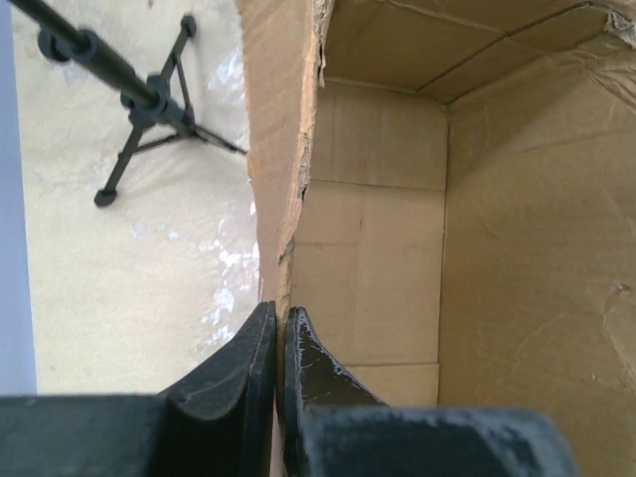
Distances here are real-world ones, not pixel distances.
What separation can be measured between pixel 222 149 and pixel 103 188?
10.7 cm

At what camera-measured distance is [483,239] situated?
0.276 meters

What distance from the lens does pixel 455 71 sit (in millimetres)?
261

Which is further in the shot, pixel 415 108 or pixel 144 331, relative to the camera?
pixel 144 331

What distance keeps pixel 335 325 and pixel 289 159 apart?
0.592ft

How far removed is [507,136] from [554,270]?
0.085 meters

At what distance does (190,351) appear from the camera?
1.208ft

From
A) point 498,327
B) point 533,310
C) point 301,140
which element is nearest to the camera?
point 301,140

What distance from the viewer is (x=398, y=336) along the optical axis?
0.997 ft

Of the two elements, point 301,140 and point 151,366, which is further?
point 151,366

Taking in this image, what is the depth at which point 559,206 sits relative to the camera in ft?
0.731

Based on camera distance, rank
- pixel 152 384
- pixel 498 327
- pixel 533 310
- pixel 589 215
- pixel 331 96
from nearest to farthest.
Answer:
pixel 589 215
pixel 533 310
pixel 498 327
pixel 331 96
pixel 152 384

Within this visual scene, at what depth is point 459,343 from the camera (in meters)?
0.290

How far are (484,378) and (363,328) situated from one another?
3.22 inches

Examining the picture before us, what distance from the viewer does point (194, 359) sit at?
0.368 metres

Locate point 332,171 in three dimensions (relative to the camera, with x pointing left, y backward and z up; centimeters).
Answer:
(-0.9, -28.8, 4.5)

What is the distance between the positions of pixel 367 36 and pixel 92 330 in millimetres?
332

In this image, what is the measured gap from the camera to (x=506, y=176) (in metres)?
0.257

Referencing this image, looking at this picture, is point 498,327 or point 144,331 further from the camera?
point 144,331

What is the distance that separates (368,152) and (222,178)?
142 mm

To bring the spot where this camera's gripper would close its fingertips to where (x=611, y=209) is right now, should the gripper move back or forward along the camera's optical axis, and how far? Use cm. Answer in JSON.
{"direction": "forward", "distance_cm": 4.9}

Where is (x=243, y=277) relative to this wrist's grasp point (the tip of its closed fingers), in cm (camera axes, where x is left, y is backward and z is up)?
(5.2, -21.9, -0.9)

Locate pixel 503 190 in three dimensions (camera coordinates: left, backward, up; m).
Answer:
(-0.111, -0.260, 0.029)

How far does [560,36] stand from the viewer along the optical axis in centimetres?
20.8

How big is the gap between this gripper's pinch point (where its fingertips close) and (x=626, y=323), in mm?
152

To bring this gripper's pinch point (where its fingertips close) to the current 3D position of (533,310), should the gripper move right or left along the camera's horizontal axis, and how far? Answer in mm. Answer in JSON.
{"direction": "right", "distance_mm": 129}

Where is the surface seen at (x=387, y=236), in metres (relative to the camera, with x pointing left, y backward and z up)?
(-0.048, -0.302, 0.002)
